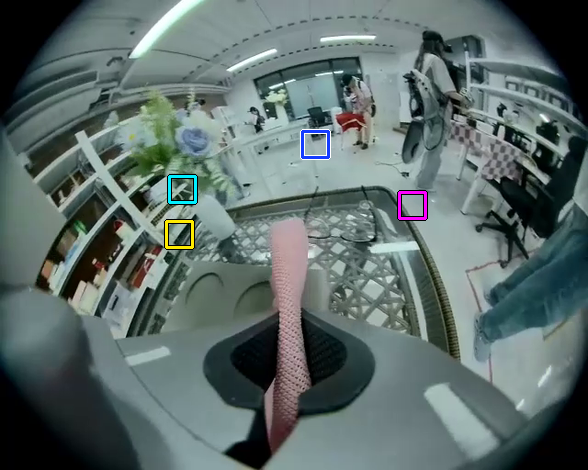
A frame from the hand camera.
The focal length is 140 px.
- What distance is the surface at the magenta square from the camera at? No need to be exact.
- ~1.1 m
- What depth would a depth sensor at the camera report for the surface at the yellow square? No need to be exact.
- ~1.8 m
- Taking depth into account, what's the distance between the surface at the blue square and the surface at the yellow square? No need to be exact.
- ~3.7 m
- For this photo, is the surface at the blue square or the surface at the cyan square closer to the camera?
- The surface at the cyan square
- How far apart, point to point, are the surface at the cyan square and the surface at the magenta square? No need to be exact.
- ~3.0 m
